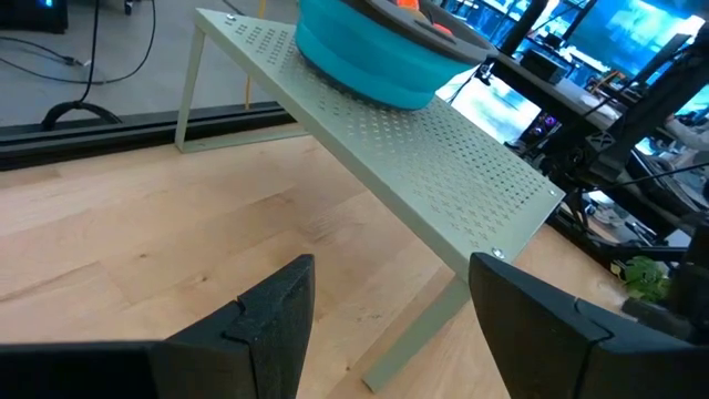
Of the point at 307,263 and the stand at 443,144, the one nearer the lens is the point at 307,263.
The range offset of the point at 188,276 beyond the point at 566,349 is 0.23 m.
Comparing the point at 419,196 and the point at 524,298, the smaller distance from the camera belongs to the point at 524,298.
